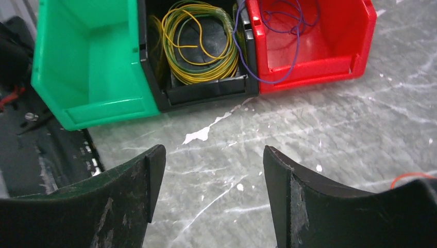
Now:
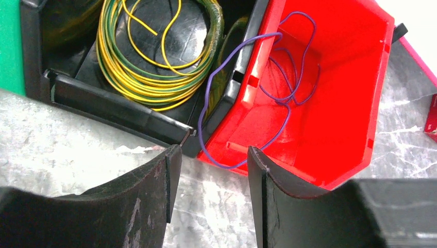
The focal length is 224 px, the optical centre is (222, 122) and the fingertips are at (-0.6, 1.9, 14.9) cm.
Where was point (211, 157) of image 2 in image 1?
[265, 81]
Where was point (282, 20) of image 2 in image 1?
out of view
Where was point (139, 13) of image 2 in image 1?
[182, 43]
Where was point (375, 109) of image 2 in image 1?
out of view
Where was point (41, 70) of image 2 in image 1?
[160, 90]
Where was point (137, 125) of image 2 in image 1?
[216, 95]
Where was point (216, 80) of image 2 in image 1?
[236, 37]
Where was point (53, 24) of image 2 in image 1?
[154, 67]
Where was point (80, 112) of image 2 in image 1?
[185, 104]
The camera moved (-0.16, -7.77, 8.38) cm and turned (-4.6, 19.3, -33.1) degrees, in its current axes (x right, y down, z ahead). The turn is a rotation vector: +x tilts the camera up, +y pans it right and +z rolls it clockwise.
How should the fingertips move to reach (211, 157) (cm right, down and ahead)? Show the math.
Match in image 1: (265, 81)
Lens distortion: small
Without the rotation = (265, 81) rotated by (4.6, -19.3, 33.1) degrees = (213, 73)
Parallax in y = 73 − 157 = -84 px
Pixels from centre = 73 − 122 = -49 px
Depth = (focal length × move down − pixels from centre × move ahead) ÷ parallax = (224 × (-7.77) − (-49) × 8.38) ÷ (-84) = (-1740.48 − (-410.62)) ÷ (-84) = -1329.86 ÷ (-84) = 15.8 cm
Right of the camera = (x − centre x) × depth ÷ focal length = (211 − 222) × 15.8 ÷ 224 = -0.8 cm
Down from the camera = (y − centre y) × depth ÷ focal length = (157 − 122) × 15.8 ÷ 224 = 2.5 cm
Offset = (right, down, depth) − fingertips = (-0.8, 2.5, 15.8) − (-0.6, 1.9, 14.9) = (-0.2, 0.6, 0.9) cm
Between the fingers? maybe
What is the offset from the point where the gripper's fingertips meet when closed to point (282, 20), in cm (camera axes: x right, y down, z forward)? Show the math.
Match in image 1: out of view, so can't triangulate
Depth ≈ 22.9 cm
Right of the camera = (x − centre x) × depth ÷ focal length = (282 − 222) × 22.9 ÷ 224 = 6.1 cm
Down from the camera = (y − centre y) × depth ÷ focal length = (20 − 122) × 22.9 ÷ 224 = -10.4 cm
Offset = (right, down, depth) − fingertips = (6.1, -10.4, 22.9) − (-0.6, 1.9, 14.9) = (6.7, -12.3, 8.0) cm
Between the fingers? no
